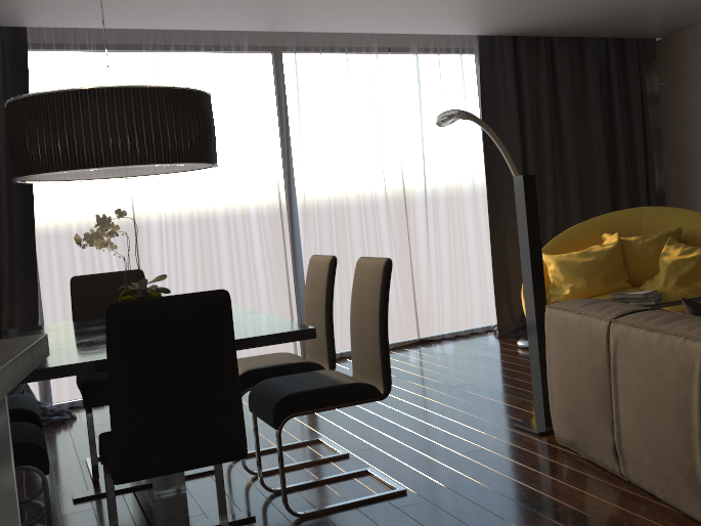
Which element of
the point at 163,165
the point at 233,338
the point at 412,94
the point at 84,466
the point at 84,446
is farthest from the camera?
the point at 412,94

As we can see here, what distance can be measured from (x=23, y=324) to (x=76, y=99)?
3.11 meters

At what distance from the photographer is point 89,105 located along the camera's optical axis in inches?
136

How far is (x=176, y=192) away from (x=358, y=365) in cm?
321

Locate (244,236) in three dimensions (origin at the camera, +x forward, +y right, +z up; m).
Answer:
(6.90, -0.79, 0.20)

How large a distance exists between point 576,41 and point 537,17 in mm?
1353

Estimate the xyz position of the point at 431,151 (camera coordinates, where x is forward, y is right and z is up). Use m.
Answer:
(7.58, 0.69, 0.94)

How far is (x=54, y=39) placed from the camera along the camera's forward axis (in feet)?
20.8

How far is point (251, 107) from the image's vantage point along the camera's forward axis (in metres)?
6.92

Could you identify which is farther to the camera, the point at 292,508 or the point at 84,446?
the point at 84,446

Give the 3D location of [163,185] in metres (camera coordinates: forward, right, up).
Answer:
(6.69, -1.34, 0.56)

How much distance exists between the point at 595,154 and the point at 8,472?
6.93 metres

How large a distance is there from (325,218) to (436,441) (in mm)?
3053

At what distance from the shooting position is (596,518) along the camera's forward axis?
317 centimetres

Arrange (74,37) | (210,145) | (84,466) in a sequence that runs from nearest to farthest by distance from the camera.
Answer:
(210,145) < (84,466) < (74,37)

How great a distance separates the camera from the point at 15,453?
322 cm

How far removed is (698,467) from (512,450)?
4.49ft

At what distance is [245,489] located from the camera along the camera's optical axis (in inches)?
159

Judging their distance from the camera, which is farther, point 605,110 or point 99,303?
point 605,110

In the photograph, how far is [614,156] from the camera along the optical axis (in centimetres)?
805

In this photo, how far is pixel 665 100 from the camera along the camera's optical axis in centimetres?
810

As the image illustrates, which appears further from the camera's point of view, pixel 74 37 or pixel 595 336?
pixel 74 37

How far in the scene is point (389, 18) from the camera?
633 cm
